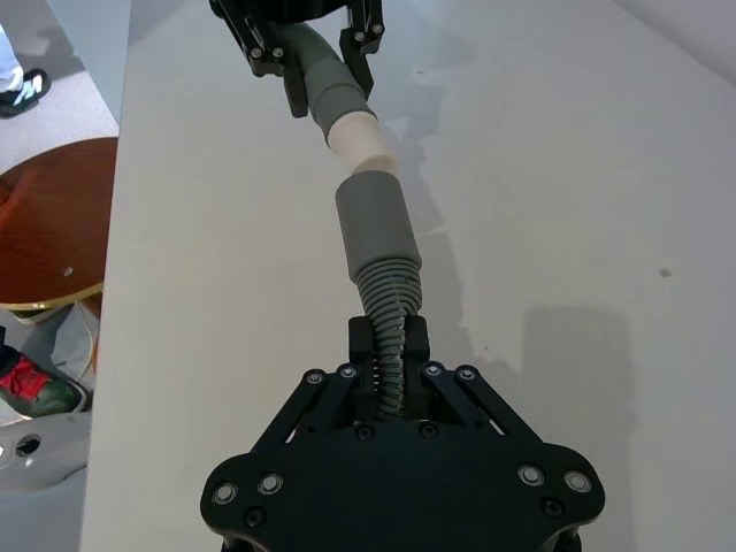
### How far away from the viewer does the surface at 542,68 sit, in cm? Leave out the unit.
35.1

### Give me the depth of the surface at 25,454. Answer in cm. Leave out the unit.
60.1

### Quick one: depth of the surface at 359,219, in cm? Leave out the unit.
17.6

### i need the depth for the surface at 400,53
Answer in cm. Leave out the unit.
38.2

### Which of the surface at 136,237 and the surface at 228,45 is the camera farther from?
surface at 228,45

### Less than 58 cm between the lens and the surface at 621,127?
Yes

